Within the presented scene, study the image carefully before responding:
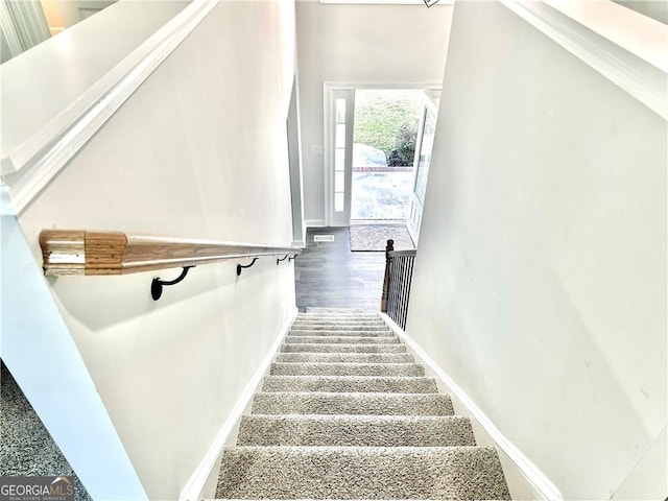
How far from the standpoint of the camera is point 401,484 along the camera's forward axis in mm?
1181

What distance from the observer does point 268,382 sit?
6.63 ft

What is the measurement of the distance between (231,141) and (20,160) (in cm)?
117

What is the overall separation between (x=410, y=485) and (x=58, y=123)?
129 cm

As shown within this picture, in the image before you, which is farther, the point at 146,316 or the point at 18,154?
the point at 146,316

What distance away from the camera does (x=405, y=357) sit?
2580 millimetres

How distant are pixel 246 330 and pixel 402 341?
157 cm

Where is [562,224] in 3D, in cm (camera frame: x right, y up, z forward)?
(57, 6, 94)

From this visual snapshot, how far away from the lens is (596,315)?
2.69 ft

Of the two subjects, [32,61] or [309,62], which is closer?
[32,61]

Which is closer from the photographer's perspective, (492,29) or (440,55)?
(492,29)

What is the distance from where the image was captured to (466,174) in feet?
5.37

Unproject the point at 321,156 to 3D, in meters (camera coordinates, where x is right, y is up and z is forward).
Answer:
(-0.18, 1.38, 5.45)

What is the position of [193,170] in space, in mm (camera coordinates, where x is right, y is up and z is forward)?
(-412, 234, 1097)

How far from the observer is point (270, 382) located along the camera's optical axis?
2025mm

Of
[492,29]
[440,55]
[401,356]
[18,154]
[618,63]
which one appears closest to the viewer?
[18,154]

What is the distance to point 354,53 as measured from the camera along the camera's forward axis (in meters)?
4.67

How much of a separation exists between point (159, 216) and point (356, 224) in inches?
217

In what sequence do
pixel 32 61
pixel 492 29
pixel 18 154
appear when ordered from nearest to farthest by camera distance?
pixel 18 154, pixel 32 61, pixel 492 29

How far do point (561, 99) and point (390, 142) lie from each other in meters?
5.70

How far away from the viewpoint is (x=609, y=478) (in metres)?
0.81

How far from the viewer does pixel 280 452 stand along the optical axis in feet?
4.15

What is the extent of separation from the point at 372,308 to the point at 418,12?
11.8 ft
